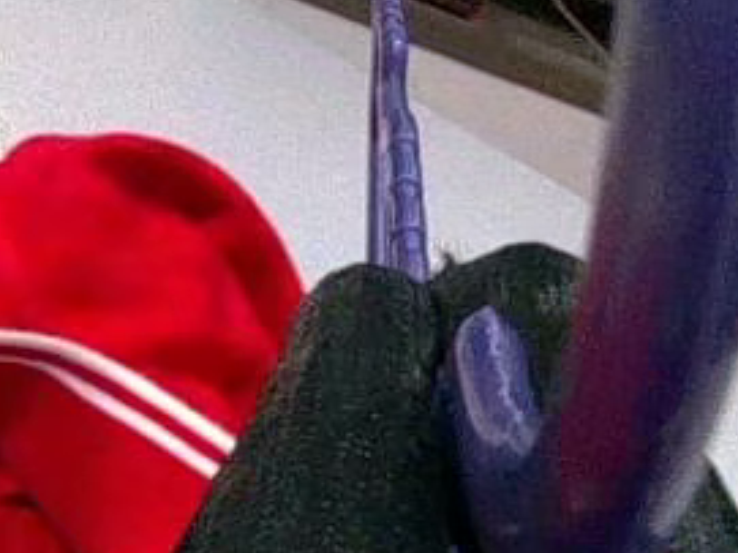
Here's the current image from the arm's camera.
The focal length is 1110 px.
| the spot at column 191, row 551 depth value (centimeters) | 6 |
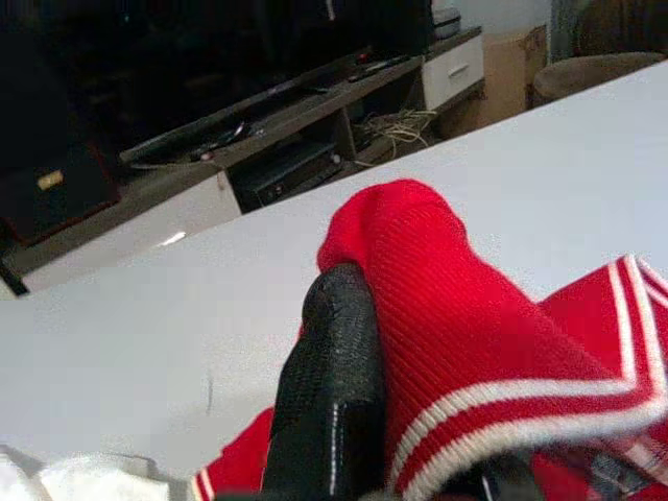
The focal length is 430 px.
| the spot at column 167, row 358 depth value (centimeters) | 34 |
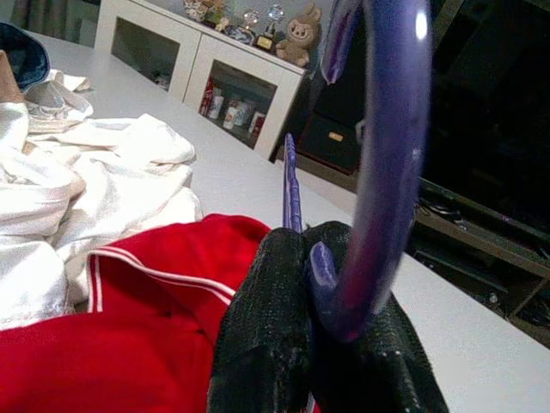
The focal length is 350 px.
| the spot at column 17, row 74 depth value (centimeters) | 46 |
